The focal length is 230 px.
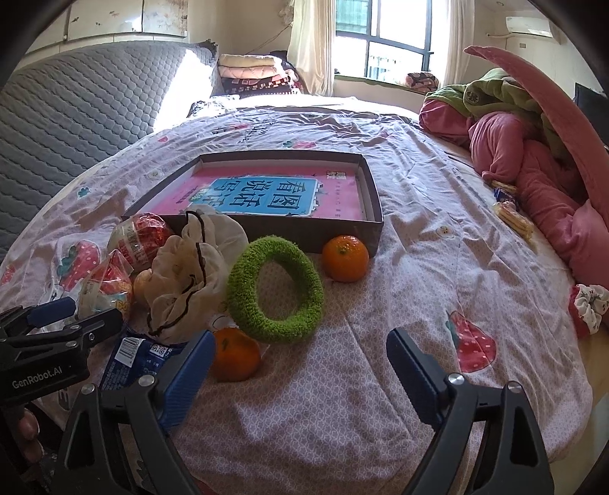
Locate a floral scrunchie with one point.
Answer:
(589, 304)

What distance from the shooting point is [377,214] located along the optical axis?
0.225 m

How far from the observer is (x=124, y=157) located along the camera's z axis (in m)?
0.499

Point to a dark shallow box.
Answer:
(375, 217)

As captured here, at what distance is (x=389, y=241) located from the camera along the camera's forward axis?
0.223 meters

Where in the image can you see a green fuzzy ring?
(274, 289)

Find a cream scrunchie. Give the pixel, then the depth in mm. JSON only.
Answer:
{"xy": [190, 274], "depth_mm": 169}

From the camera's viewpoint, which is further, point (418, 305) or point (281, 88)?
point (281, 88)

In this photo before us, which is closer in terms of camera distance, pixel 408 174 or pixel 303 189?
pixel 303 189

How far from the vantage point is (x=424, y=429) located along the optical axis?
0.348ft

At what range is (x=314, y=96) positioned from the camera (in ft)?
4.303

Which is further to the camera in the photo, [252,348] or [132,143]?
[132,143]

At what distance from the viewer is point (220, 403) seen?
0.119 meters

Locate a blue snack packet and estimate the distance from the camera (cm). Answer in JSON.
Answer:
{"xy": [129, 358], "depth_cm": 11.6}

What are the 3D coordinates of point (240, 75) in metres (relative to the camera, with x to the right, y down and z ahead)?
(-0.500, -1.545, 1.369)

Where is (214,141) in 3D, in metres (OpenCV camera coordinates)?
(-0.224, -0.319, 0.507)

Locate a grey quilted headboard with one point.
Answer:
[75,95]

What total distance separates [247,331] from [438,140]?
90.6 cm

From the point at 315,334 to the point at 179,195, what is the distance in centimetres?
30.0

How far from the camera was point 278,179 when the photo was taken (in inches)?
13.41

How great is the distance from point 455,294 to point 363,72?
3665 mm

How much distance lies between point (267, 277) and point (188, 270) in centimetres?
6.7

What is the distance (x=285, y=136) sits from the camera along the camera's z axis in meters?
0.522
